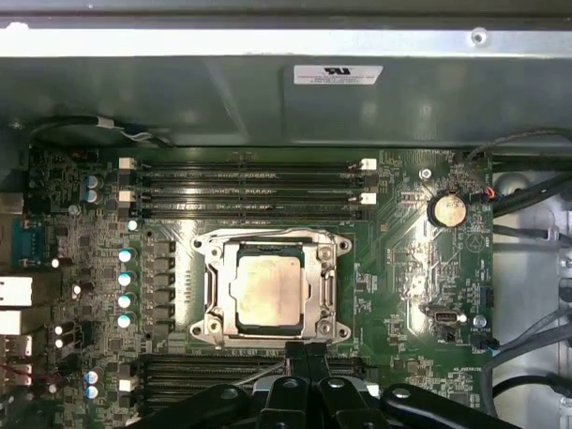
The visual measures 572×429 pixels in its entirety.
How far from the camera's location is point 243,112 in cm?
17.6

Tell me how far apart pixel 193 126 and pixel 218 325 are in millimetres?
121

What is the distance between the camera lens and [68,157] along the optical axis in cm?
24.2

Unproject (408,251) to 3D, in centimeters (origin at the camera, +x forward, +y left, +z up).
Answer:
(24.0, -7.9, -2.4)

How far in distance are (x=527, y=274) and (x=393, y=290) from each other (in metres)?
0.097

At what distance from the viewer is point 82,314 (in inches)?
9.42

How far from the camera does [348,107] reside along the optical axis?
16.9cm

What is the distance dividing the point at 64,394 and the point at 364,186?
235 mm

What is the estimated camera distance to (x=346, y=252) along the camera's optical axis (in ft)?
0.782

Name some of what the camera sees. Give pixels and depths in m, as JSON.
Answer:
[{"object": "round coin battery", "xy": [445, 210], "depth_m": 0.234}]

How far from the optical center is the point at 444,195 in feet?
0.769

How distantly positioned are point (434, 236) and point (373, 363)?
91 mm

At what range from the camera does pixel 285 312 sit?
23.1 centimetres

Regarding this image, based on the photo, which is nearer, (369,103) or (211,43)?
(211,43)

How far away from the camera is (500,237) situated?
25.5cm

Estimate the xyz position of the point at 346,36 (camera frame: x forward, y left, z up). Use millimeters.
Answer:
(93, -15, 45)

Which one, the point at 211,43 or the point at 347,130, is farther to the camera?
the point at 347,130

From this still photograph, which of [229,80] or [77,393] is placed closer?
[229,80]
